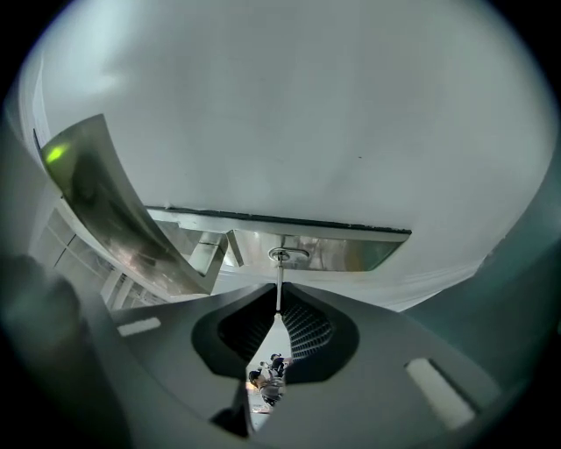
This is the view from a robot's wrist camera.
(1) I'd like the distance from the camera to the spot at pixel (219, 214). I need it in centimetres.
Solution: 12.5 centimetres
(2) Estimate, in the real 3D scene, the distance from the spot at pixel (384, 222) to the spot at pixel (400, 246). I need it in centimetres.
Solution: 4.8 centimetres
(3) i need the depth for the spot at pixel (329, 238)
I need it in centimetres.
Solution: 12.3 centimetres
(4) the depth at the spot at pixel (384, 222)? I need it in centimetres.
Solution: 11.8 centimetres
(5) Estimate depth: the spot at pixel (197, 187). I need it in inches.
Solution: 4.1 inches
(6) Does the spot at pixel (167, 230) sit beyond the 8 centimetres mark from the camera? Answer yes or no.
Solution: yes
